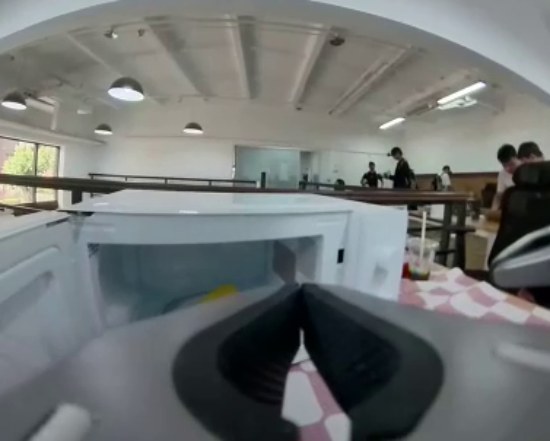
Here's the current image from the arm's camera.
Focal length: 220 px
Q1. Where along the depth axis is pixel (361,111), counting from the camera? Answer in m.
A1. Estimated at 4.368 m.

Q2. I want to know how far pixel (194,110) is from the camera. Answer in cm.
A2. 427.7 cm or so.

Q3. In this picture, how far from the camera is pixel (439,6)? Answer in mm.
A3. Pixel (439,6) sits about 907 mm away.

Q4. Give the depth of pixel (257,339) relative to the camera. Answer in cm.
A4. Pixel (257,339) sits about 8.3 cm away.

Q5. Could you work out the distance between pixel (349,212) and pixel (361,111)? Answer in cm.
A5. It's about 509.1 cm.

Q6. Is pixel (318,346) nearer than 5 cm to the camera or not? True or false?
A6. False.

